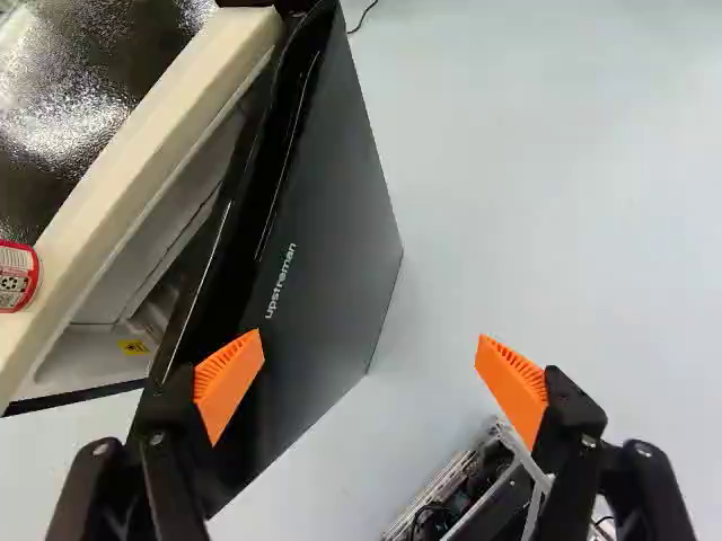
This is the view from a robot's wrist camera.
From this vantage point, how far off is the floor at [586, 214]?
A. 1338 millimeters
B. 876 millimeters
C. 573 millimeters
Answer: B
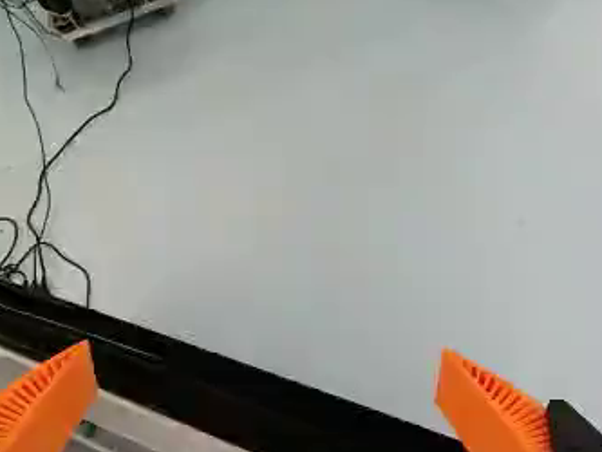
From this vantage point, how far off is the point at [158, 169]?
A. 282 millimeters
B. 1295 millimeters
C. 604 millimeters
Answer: B
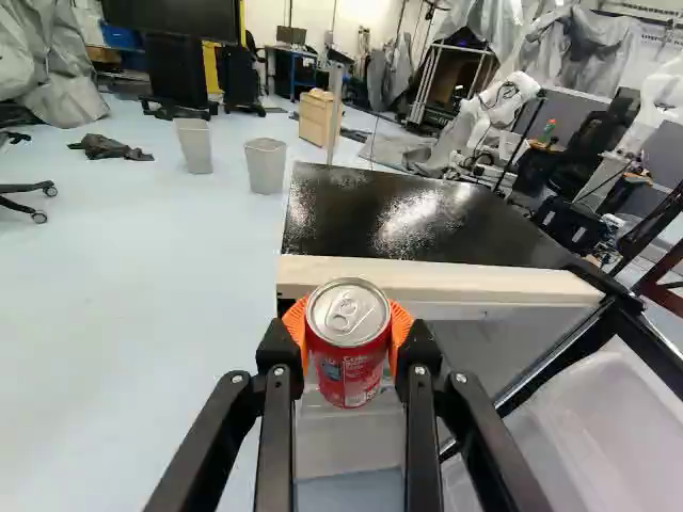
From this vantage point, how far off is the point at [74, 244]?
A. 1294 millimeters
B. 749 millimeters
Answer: A
